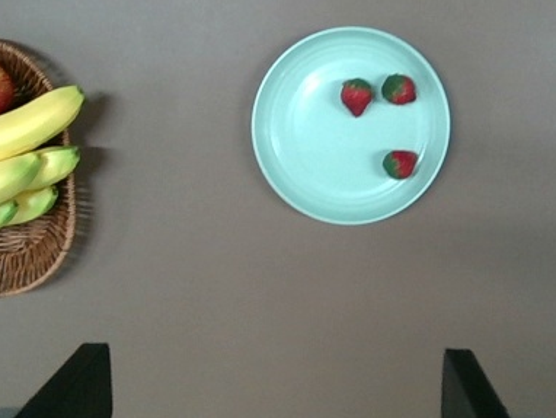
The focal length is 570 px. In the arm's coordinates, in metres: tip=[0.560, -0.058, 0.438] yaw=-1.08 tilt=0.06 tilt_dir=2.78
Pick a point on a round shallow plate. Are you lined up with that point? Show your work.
Round shallow plate: pixel (319, 155)
Where the gripper would land: (322, 174)
Gap right in the image ≈ -0.003 m
Gap up in the image ≈ 0.021 m
Image right, in the arm's axes = (cos(yaw), sin(yaw)) = (cos(-1.08), sin(-1.08)) = (0.471, -0.882)
Image up, in the arm's axes = (-sin(yaw), cos(yaw)) = (0.882, 0.471)
Move = gap right * image right + gap up * image up = -0.003 * (0.471, -0.882) + 0.021 * (0.882, 0.471) = (0.017, 0.013) m
New position = tip + move = (0.560, -0.058) + (0.017, 0.013) = (0.577, -0.045) m
Distance to move = sqrt(0.017^2 + 0.013^2) = 0.021 m
Lined up (within 0.02 m)? 0.021 >= 0.02, so no
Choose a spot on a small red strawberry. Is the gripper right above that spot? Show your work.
Small red strawberry: pixel (355, 89)
Where the gripper would land: (322, 174)
Gap right in the image ≈ 0.035 m
Gap up in the image ≈ 0.088 m
Image right, in the arm's axes = (cos(yaw), sin(yaw)) = (cos(-1.08), sin(-1.08)) = (0.471, -0.882)
Image up, in the arm's axes = (-sin(yaw), cos(yaw)) = (0.882, 0.471)
Move = gap right * image right + gap up * image up = 0.035 * (0.471, -0.882) + 0.088 * (0.882, 0.471) = (0.094, 0.011) m
New position = tip + move = (0.560, -0.058) + (0.094, 0.011) = (0.654, -0.047) m
Distance to move = sqrt(0.094^2 + 0.011^2) = 0.095 m
Lined up (within 0.02 m)? 0.095 >= 0.02, so no
